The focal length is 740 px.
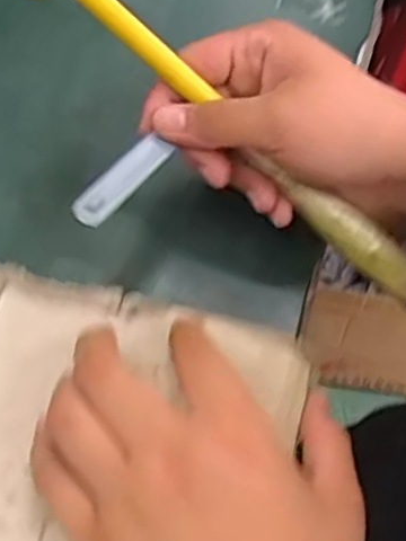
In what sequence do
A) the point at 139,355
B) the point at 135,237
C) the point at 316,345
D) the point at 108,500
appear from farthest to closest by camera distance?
the point at 316,345 → the point at 135,237 → the point at 139,355 → the point at 108,500

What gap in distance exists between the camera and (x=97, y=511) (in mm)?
286

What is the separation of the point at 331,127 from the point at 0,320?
184mm

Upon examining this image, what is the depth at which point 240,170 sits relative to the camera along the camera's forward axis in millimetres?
372

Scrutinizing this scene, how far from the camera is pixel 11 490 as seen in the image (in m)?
0.321

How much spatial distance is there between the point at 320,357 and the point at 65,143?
72.9cm

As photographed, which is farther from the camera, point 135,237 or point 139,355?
point 135,237

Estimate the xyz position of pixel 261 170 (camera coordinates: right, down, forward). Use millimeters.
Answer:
(30, -51, 375)

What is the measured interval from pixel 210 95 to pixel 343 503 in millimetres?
200

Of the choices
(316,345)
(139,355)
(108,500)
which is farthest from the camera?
(316,345)

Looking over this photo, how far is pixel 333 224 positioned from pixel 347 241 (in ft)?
0.040

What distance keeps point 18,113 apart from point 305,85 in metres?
0.184

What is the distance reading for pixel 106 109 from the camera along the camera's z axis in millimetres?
442

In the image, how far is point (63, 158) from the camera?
42.7cm

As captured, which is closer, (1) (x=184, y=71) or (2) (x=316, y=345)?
(1) (x=184, y=71)

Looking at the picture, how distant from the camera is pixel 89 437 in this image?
0.293 m

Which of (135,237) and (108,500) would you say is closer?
(108,500)

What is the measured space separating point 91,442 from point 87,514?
1.07 inches

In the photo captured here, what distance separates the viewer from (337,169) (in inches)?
13.85

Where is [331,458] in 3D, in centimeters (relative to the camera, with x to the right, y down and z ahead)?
(5.5, 8.1, 31.7)

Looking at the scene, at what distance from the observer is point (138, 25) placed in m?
0.354

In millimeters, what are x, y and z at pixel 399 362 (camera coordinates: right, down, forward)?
(285, 133, 1062)

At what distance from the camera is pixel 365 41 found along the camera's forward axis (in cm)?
48.5
